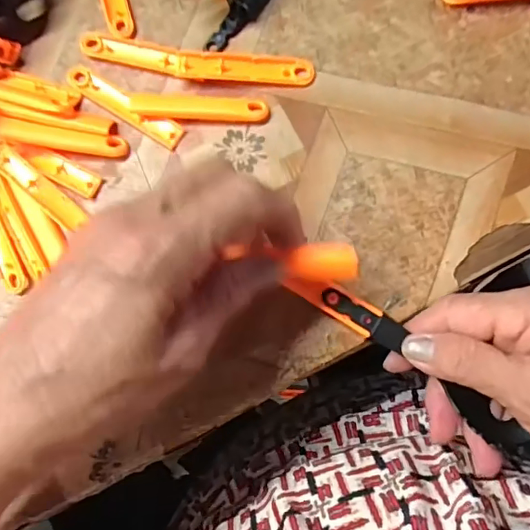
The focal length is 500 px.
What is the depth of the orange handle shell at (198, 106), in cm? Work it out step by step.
Edge pixels: (130, 104), (269, 111)
Real size ≈ 7.8 cm
Size in pixels = √((269 - 130)² + (111 - 104)²) = 139 px
Depth = focal length × real size / size in pixels = 500 × 7.8 / 139 = 28.1 cm
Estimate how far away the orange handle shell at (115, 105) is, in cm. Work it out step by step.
Edge pixels: (67, 73), (180, 140)
Real size ≈ 7.5 cm
Size in pixels = √((180 - 67)² + (140 - 73)²) = 131 px
Depth = focal length × real size / size in pixels = 500 × 7.5 / 131 = 28.6 cm
